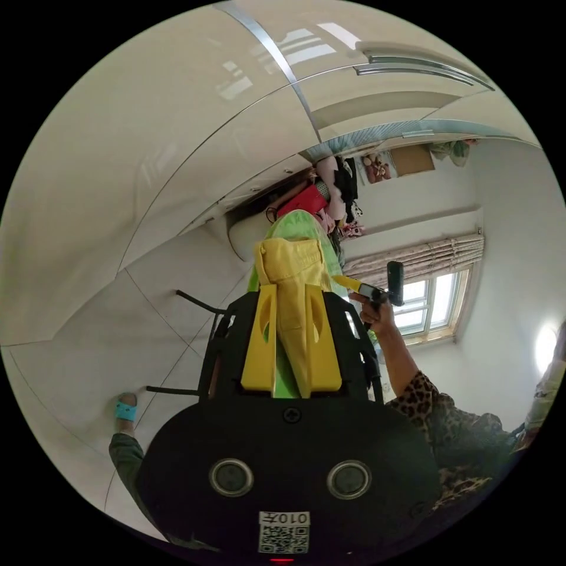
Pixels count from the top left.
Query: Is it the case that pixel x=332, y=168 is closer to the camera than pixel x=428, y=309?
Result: yep
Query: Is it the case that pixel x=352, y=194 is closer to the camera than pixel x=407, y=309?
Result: yep
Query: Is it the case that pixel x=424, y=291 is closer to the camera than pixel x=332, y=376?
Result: nope
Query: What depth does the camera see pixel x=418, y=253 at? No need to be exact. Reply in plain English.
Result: Maybe 1.8 m.
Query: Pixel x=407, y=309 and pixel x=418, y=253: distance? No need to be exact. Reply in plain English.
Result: That's roughly 1.5 m.
